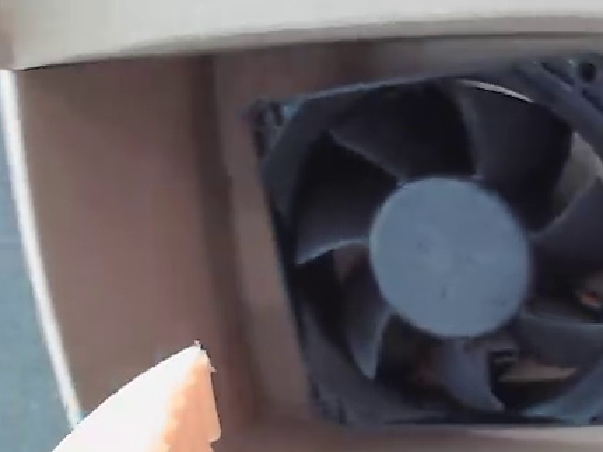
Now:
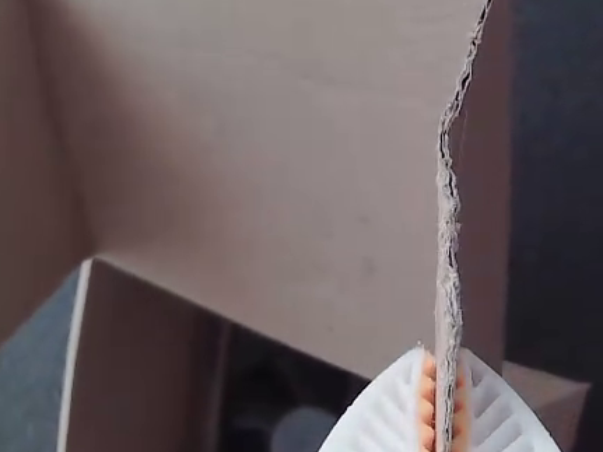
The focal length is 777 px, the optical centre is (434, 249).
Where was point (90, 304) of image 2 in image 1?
[43, 149]
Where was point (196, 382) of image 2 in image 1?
[219, 228]
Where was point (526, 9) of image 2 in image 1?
out of view
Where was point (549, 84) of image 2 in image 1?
out of view
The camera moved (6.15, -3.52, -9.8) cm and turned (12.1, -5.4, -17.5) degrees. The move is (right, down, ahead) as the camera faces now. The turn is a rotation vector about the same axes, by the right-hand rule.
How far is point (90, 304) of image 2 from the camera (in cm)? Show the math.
Same point in image 1: (43, 149)
Lens distortion: too large to triangulate
Depth by eye ≈ 27.2 cm
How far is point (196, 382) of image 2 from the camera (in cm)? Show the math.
Same point in image 1: (219, 228)
Lens distortion: too large to triangulate
Depth by eye ≈ 33.5 cm
